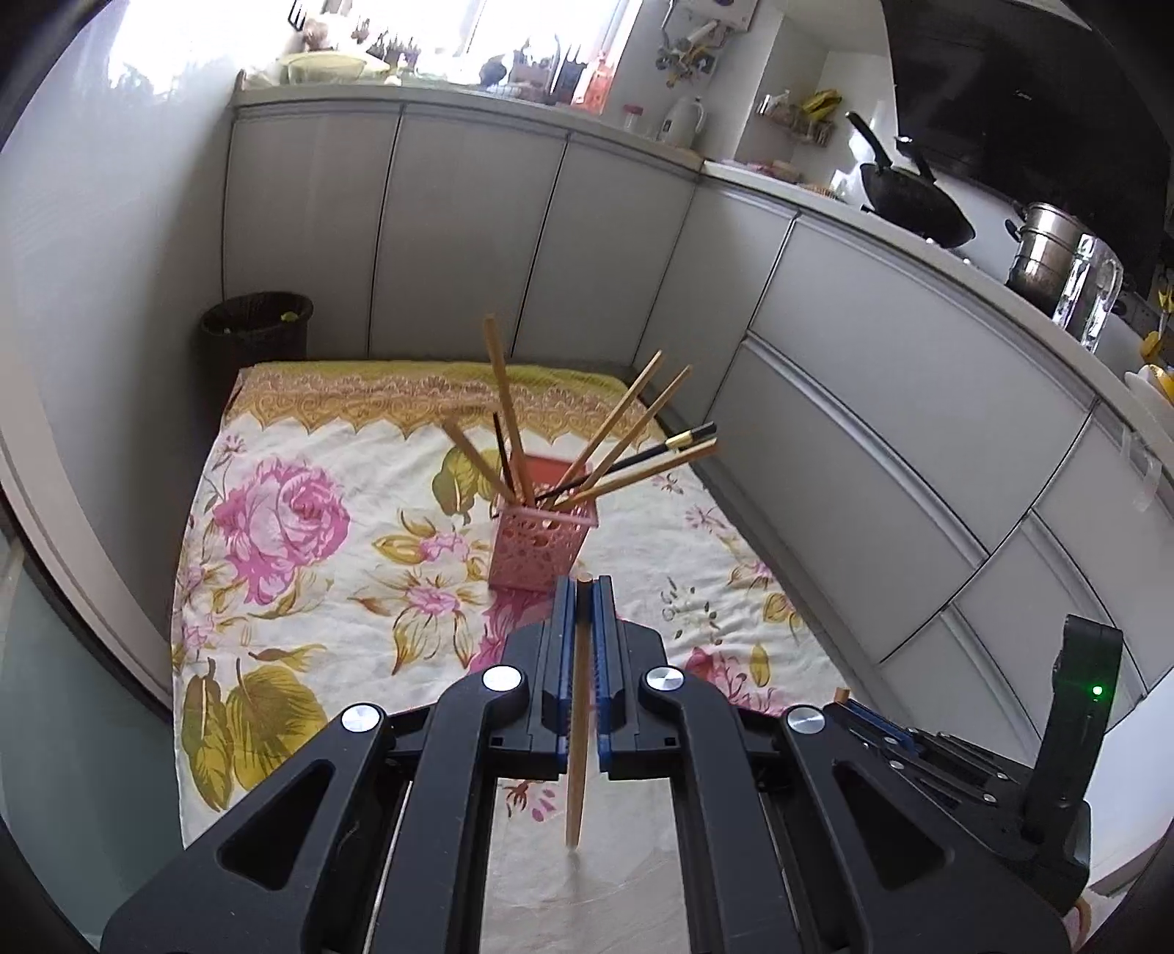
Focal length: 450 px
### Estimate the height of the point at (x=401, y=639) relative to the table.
0 millimeters

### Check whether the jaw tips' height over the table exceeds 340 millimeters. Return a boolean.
False

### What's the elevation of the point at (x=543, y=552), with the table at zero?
51 millimeters

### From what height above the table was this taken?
324 millimeters

